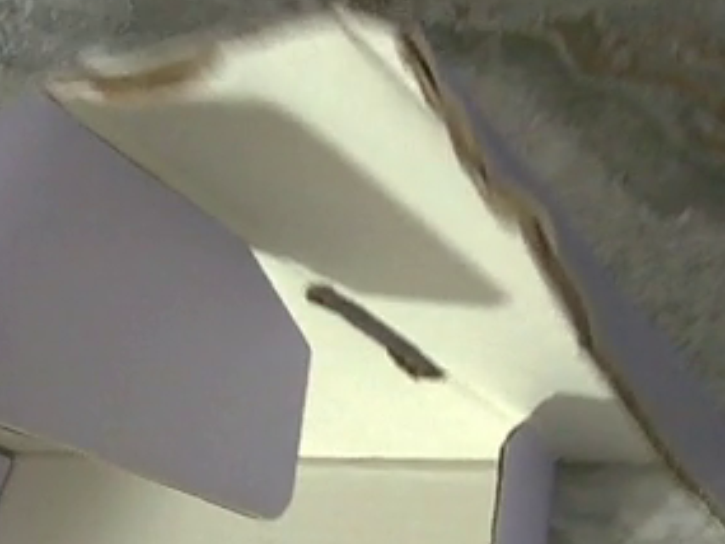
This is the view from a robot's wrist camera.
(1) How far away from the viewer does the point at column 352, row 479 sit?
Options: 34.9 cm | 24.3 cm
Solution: 24.3 cm
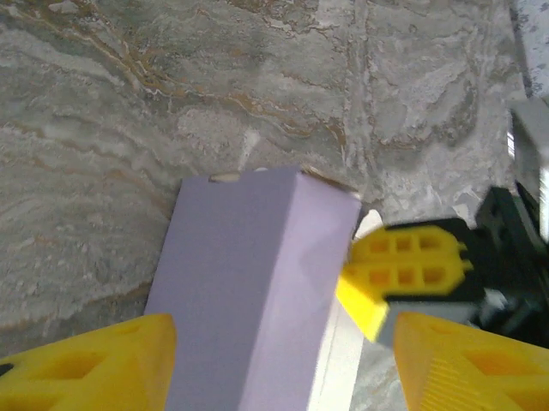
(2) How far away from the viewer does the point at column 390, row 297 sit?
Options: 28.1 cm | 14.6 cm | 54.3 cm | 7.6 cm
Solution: 14.6 cm
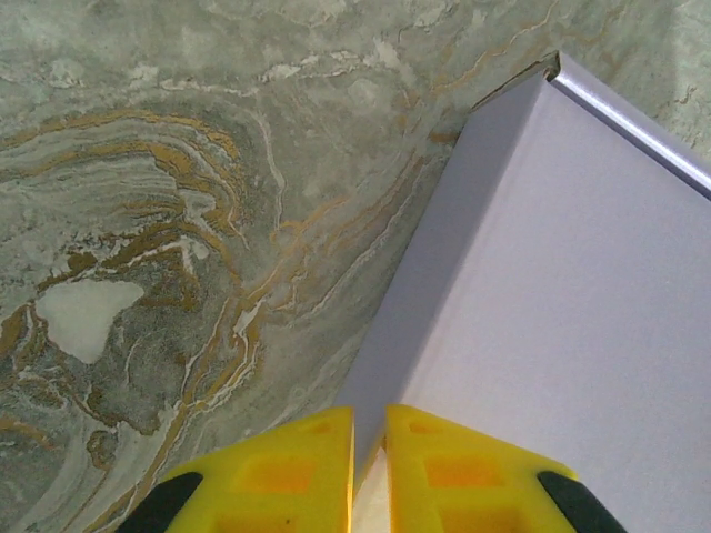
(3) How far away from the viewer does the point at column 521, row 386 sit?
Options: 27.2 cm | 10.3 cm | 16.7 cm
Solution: 10.3 cm
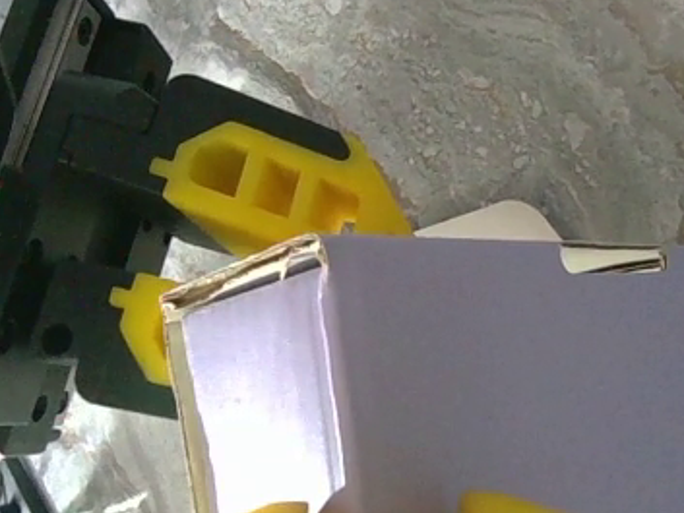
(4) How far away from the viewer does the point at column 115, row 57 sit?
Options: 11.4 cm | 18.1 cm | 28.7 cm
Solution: 18.1 cm
